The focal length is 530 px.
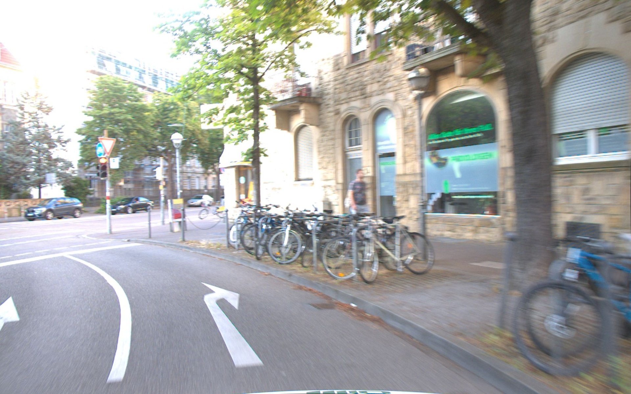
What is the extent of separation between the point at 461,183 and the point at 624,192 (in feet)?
15.2

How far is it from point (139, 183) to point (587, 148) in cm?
6872

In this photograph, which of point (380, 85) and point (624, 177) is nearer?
point (624, 177)

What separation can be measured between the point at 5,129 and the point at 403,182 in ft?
159

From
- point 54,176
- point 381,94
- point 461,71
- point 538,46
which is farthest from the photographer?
point 54,176

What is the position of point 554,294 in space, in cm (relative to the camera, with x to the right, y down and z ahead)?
(183, 75, 416)

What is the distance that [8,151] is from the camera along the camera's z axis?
46.7 metres

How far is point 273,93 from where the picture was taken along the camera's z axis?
18116mm

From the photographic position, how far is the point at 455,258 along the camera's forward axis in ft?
34.4

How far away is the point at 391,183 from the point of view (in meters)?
16.6

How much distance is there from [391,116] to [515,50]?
9.43m

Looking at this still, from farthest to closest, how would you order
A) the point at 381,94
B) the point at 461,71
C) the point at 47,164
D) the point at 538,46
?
the point at 47,164 > the point at 381,94 > the point at 461,71 > the point at 538,46

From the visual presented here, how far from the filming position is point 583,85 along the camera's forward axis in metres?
10.6

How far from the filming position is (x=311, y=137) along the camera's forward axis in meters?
20.0

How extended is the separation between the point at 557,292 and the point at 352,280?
4.54 metres

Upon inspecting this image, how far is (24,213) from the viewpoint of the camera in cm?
4166

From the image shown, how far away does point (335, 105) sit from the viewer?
60.4 feet

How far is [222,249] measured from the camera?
1422 centimetres

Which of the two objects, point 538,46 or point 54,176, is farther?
point 54,176

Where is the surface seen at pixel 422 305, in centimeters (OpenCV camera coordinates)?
(129, 135, 673)

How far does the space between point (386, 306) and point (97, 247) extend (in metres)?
12.3

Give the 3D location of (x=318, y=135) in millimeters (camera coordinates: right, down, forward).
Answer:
(-75, -2031, 19241)

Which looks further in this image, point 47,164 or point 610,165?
point 47,164
